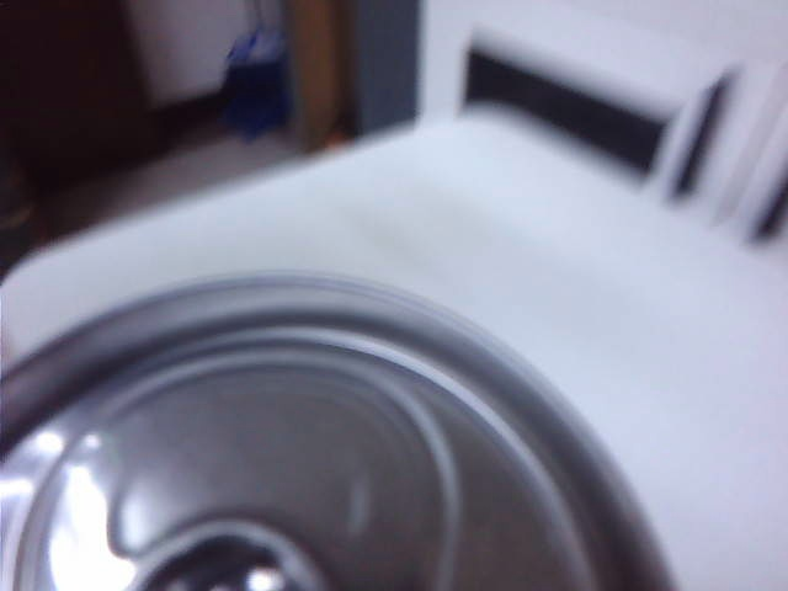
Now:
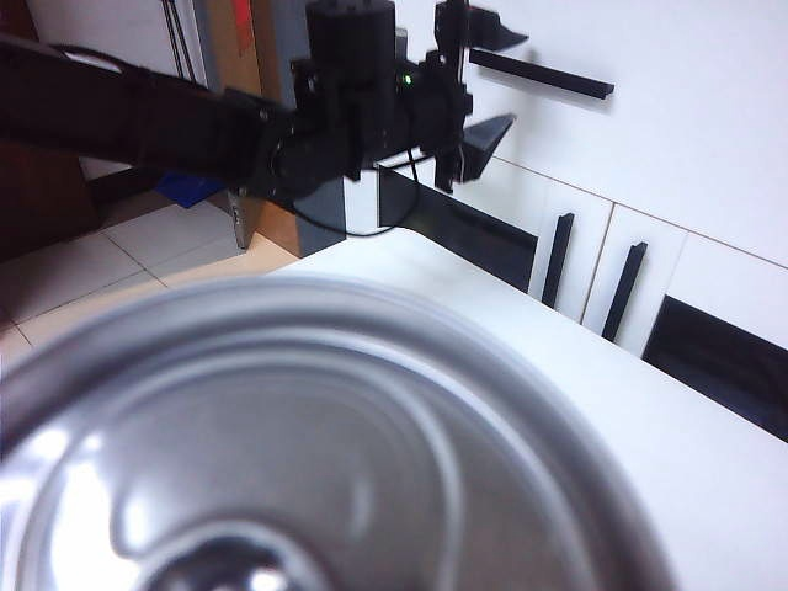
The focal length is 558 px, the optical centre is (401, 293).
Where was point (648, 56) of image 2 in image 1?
out of view
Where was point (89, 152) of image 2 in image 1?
moved
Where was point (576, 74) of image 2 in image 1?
out of view
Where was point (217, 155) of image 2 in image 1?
moved
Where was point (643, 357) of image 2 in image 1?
out of view
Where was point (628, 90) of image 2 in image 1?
out of view
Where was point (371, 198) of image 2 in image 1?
[447, 86]
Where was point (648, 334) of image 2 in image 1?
out of view
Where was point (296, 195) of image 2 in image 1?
moved
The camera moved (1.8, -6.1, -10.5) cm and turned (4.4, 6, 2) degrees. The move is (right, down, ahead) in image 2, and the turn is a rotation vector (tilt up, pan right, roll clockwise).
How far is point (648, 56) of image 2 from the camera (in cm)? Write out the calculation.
In image 1: out of view, so can't triangulate
Depth ~ 45.0 cm
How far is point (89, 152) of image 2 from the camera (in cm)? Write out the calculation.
In image 1: it moved, so can't triangulate
Depth ~ 28.6 cm
